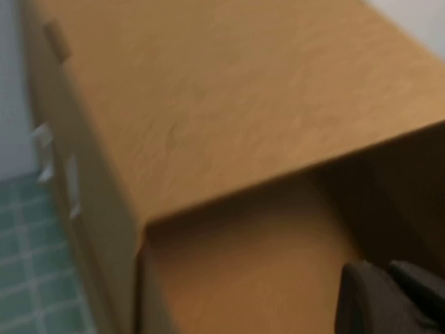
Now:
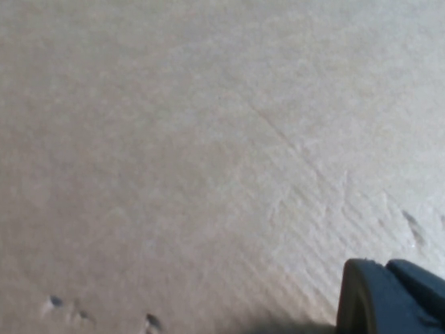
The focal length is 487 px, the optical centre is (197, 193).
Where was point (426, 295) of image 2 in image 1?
on the gripper
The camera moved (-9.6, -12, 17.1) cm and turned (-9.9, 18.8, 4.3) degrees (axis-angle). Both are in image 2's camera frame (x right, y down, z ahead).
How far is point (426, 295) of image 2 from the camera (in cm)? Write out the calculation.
In image 1: it moves with the camera, so can't triangulate
Depth ≈ 8.9 cm
